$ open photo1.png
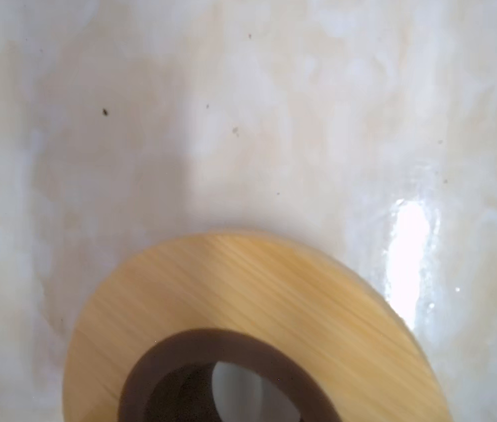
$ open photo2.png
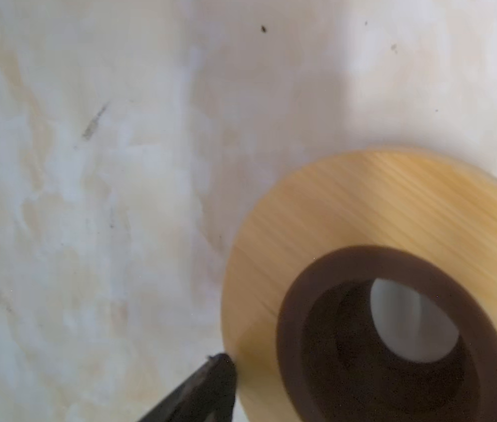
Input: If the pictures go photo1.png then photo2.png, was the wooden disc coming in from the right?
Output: No.
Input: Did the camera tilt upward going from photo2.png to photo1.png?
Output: Yes.
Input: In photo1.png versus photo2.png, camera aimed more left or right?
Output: Right.
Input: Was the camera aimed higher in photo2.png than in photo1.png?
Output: No.
